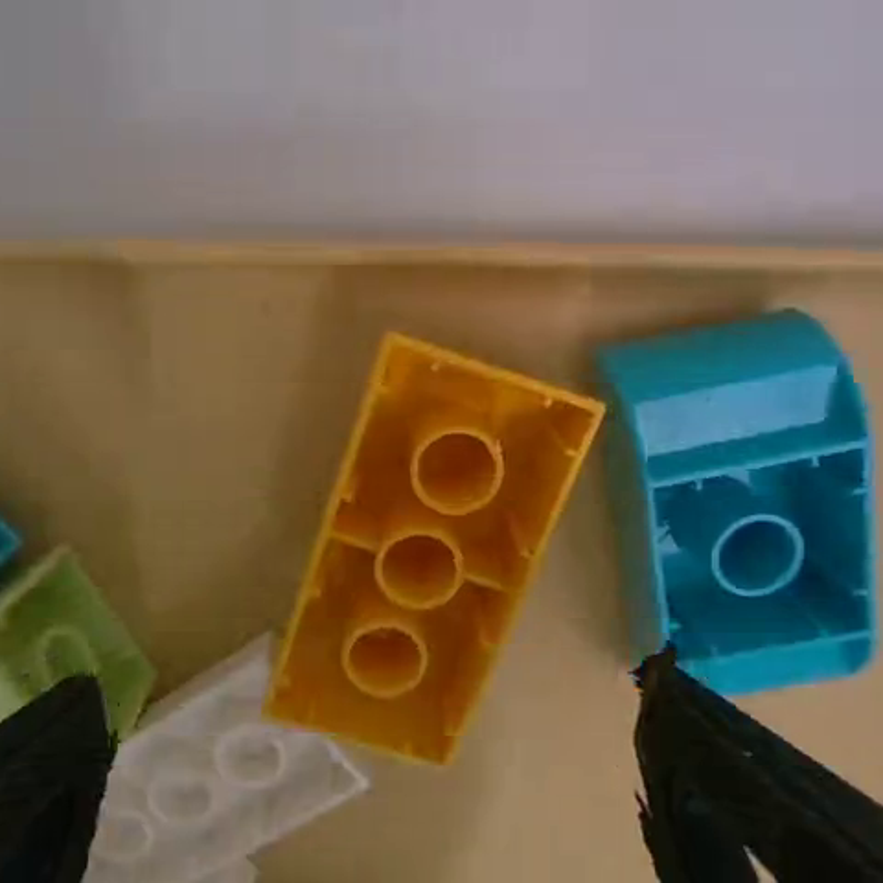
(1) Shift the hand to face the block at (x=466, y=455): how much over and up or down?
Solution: Right: 1.5cm, then up: 2.2cm.
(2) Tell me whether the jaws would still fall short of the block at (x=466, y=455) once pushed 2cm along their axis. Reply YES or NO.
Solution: YES.
